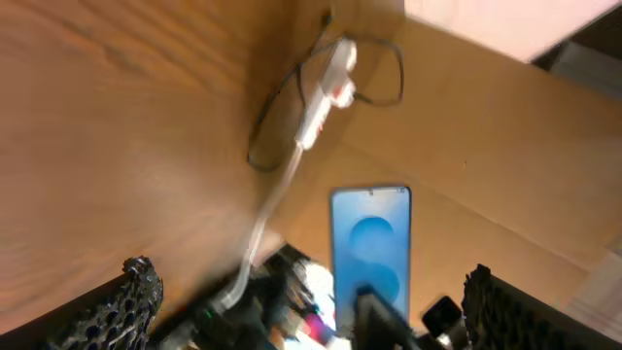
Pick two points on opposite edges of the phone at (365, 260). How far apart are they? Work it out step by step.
Real size ≈ 7.4 cm
Edges: (332, 262), (409, 259)
Apparent size = √((409 - 332)² + (262 - 259)²) = 77 px
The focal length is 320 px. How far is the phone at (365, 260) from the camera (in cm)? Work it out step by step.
Depth = focal length × real size / apparent size = 320 × 7.4 / 77 = 30.8 cm
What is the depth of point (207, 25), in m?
0.264
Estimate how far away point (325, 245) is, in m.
1.076
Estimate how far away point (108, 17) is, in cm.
18.9
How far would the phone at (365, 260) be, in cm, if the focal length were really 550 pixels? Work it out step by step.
Depth = focal length × real size / apparent size = 550 × 7.4 / 77 = 52.9 cm
